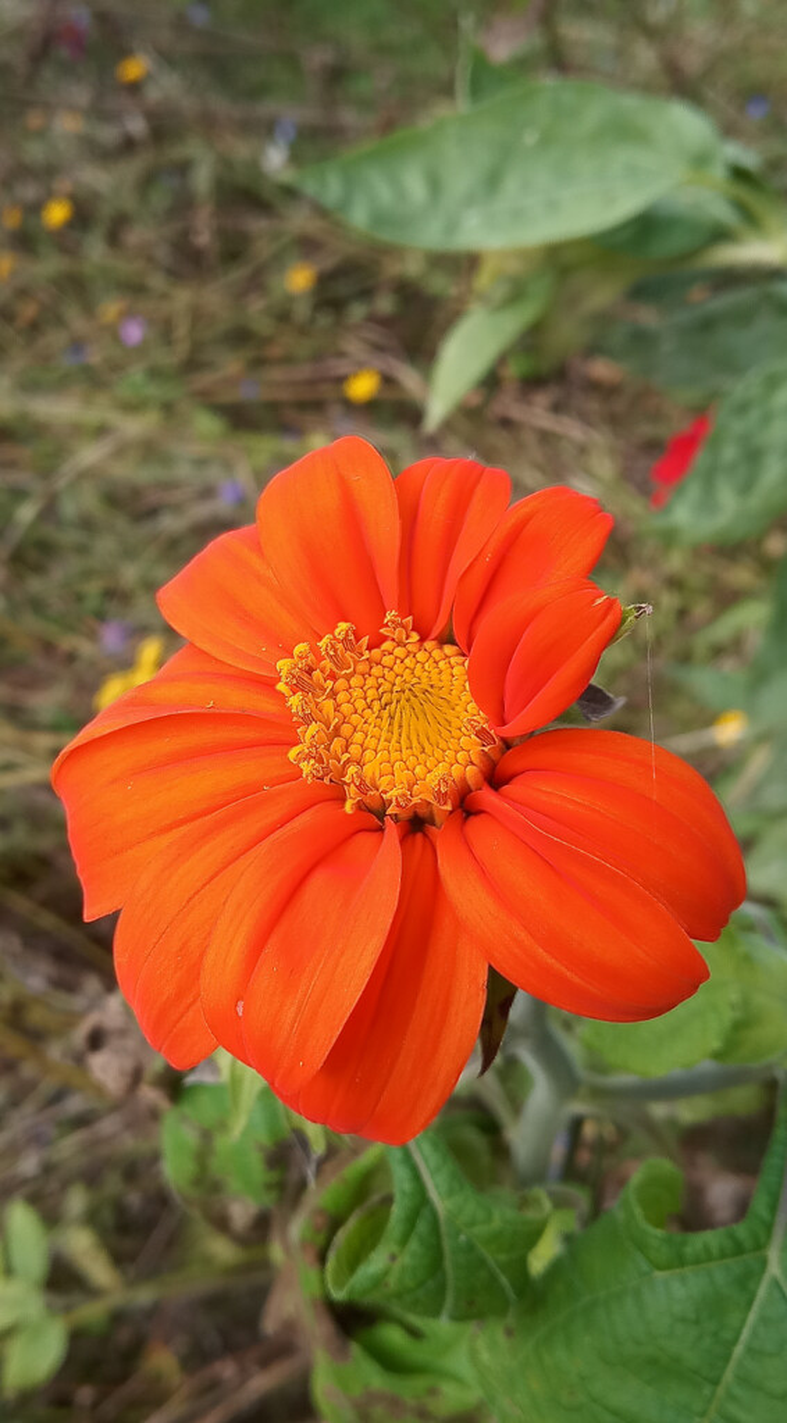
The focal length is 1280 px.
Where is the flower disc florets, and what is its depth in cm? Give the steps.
Position in the image: (388, 720)
Edges: (295, 652), (480, 785)
Size in pixels = √((480 - 295)² + (785 - 652)²) = 228 px
Physical size ≈ 2.5 cm
Distance from the camera = focal length × physical size / size in pixels = 1280 × 2.5 / 228 = 14.0 cm
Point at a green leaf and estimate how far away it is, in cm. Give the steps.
Position in the image: (519, 168)
Edges: (310, 196), (718, 136)
Size in pixels = √((718 - 310)² + (196 - 136)²) = 412 px
Physical size ≈ 7.9 cm
Distance from the camera = focal length × physical size / size in pixels = 1280 × 7.9 / 412 = 24.5 cm
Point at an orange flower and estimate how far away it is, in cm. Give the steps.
Position in the image: (384, 795)
Edges: (327, 1120), (452, 460)
Size in pixels = √((452 - 327)² + (1120 - 460)²) = 672 px
Physical size ≈ 6.6 cm
Distance from the camera = focal length × physical size / size in pixels = 1280 × 6.6 / 672 = 12.6 cm
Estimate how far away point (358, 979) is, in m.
0.115
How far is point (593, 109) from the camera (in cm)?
24.4
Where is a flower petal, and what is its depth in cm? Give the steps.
Position in the image: (405, 1017)
Edges: (367, 1134), (427, 833)
Size in pixels = √((427 - 367)² + (1134 - 833)²) = 307 px
Physical size ≈ 2.8 cm
Distance from the camera = focal length × physical size / size in pixels = 1280 × 2.8 / 307 = 11.7 cm
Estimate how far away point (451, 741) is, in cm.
13.7
